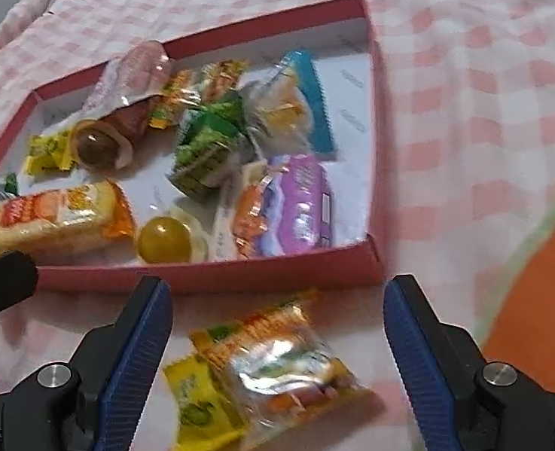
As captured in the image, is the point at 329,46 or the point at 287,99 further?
the point at 329,46

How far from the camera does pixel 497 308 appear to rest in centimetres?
14.4

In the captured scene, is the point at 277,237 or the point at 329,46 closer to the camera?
the point at 277,237

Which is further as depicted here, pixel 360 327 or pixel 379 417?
pixel 360 327

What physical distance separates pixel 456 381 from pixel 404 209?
0.397ft

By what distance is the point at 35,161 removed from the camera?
296mm

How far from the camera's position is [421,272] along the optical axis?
173 millimetres

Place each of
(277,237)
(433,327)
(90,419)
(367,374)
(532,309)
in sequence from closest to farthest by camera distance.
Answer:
(90,419) → (433,327) → (532,309) → (367,374) → (277,237)

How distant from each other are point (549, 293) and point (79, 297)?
215 mm

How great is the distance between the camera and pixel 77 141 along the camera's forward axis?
268 millimetres

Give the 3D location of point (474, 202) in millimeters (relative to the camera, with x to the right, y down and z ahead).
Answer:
(77, -7, 170)

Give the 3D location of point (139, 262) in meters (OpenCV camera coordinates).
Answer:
(-0.068, 0.019, 0.224)

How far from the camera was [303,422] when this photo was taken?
0.143m

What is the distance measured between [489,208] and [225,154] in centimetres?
11.2

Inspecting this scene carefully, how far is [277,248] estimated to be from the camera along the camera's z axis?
180 millimetres

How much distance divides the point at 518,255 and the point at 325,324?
0.076 metres

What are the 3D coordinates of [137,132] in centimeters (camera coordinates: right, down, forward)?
(-8.5, -5.4, 26.6)

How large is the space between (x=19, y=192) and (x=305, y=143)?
0.219 meters

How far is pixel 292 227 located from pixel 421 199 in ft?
0.188

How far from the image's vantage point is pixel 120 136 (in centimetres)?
26.1

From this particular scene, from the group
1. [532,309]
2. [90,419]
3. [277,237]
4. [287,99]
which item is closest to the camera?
[90,419]

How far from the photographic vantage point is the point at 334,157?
219 millimetres

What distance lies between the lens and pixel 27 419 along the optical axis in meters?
0.067
